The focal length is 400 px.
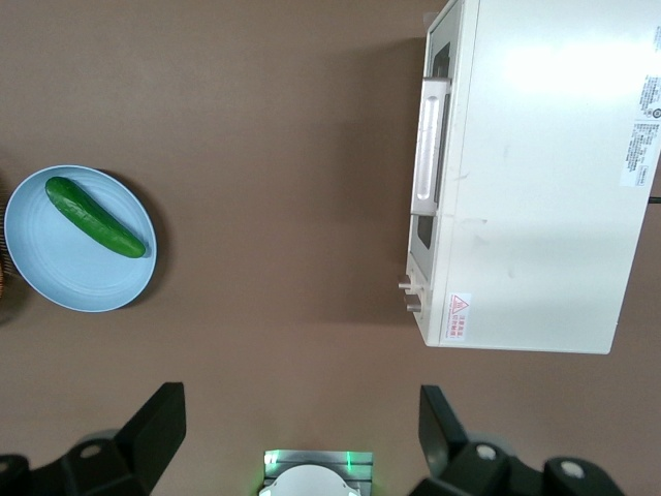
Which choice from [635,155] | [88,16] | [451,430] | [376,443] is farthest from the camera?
[376,443]

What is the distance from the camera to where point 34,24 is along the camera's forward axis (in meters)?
0.534

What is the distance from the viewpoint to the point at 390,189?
23.40 inches

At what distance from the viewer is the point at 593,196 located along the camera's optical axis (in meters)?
0.387

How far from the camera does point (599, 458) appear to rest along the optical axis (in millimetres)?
721

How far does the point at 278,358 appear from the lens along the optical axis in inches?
26.25

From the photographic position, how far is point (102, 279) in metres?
0.625

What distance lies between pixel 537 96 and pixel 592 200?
11.7cm

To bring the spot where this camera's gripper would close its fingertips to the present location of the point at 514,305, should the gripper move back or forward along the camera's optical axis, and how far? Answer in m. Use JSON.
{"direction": "forward", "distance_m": 0.264}

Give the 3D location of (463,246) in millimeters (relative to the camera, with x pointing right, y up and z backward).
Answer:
(130, 2, -403)

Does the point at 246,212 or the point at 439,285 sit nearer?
the point at 439,285

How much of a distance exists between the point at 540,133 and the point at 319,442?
0.611 metres

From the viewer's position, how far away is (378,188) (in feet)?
1.948

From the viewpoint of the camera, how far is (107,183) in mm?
581

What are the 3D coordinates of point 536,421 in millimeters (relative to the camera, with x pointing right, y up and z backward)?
(357, -306, -700)

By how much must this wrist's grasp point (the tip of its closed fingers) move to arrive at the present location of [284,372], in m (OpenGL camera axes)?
(-0.076, -0.157, -0.519)

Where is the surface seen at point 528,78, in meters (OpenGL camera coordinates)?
(0.176, 0.156, -0.360)

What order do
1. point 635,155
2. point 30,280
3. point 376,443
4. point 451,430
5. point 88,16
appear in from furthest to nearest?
point 376,443 > point 30,280 > point 88,16 > point 635,155 > point 451,430

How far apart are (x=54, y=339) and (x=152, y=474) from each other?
2.264 ft

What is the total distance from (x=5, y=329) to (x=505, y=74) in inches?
32.01

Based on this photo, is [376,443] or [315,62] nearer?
[315,62]

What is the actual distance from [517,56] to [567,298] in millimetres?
247

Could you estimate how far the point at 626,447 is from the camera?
0.715 m

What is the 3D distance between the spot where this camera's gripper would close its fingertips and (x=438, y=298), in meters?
0.289

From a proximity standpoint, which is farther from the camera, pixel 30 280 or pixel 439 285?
pixel 30 280

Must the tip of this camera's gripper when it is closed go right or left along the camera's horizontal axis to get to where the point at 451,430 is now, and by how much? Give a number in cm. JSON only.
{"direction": "right", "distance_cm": 4.1}

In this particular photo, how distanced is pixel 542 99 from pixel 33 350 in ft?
2.693
